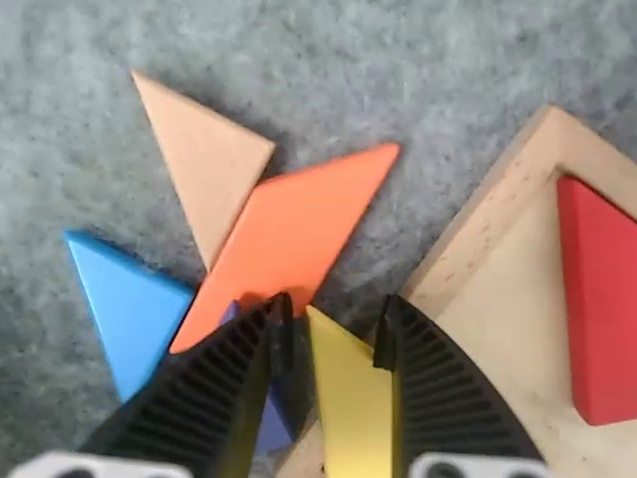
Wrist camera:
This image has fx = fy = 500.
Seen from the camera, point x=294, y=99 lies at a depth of 0.141 m.
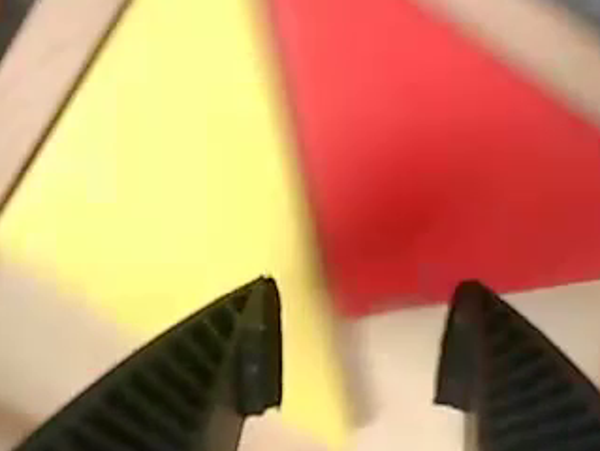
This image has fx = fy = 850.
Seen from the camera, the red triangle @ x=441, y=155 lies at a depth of 0.141 m.
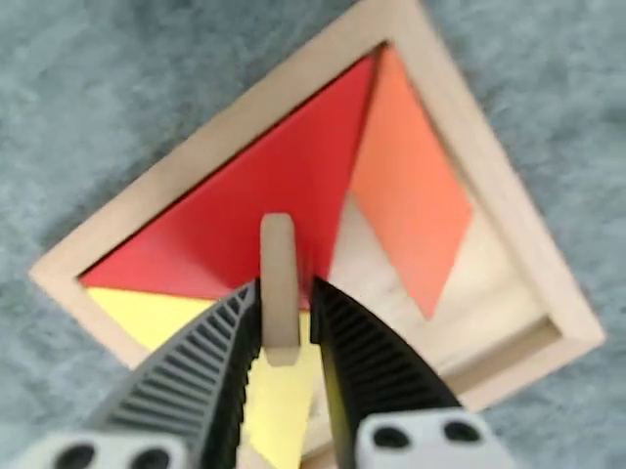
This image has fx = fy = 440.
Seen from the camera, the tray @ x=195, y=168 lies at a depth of 0.096 m.
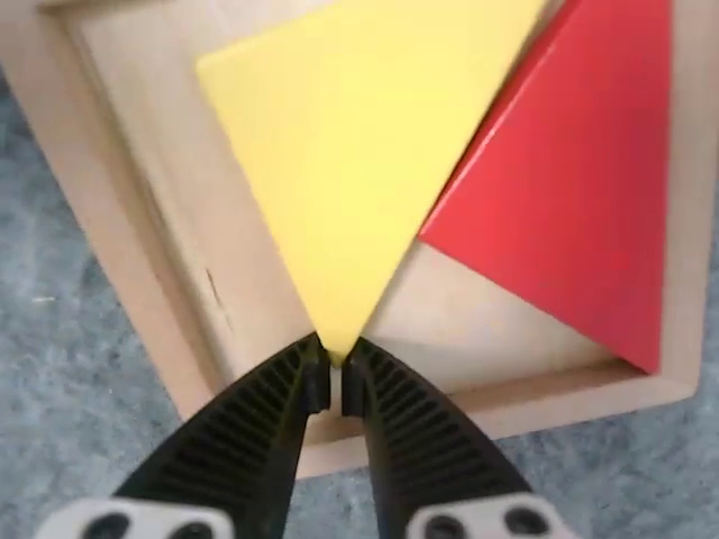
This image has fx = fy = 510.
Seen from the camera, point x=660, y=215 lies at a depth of 0.112 m.
